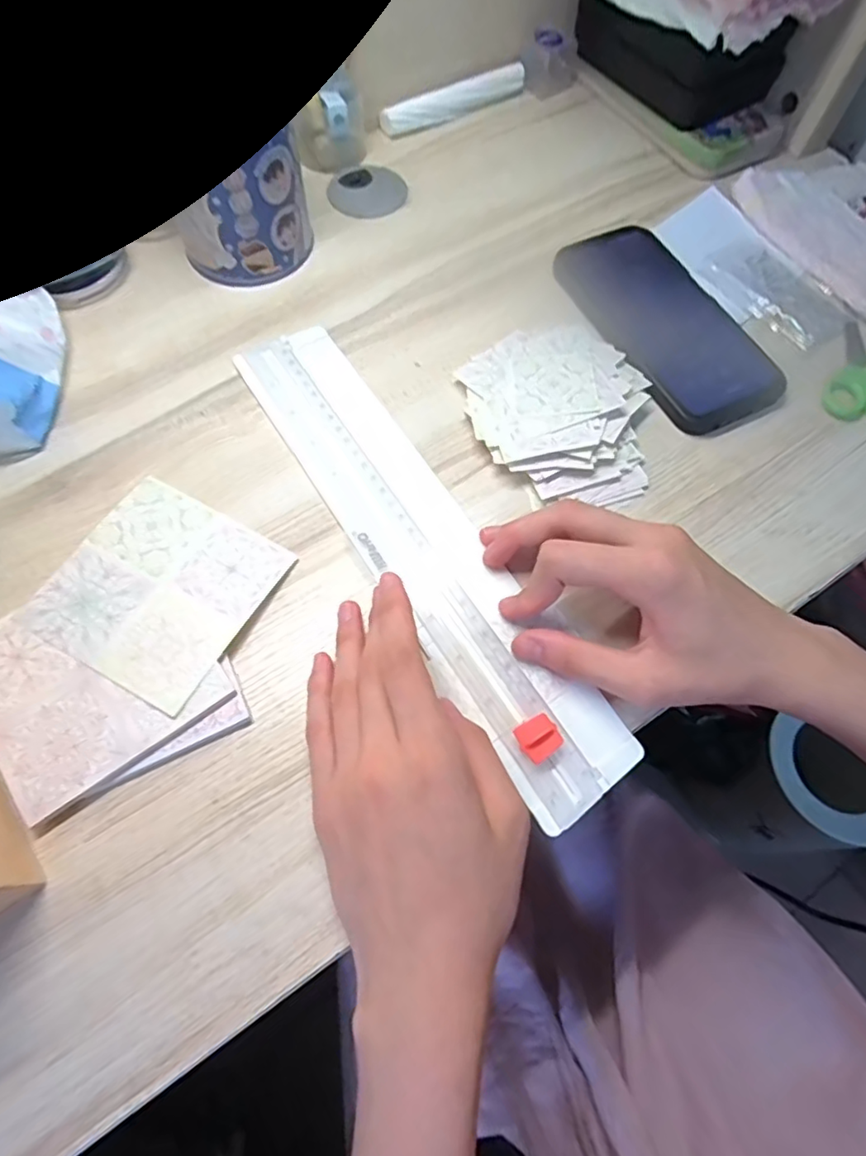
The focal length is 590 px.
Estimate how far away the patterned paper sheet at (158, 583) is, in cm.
30.0
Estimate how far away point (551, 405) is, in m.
0.339
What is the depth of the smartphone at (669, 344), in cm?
38.3
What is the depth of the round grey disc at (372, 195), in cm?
44.2
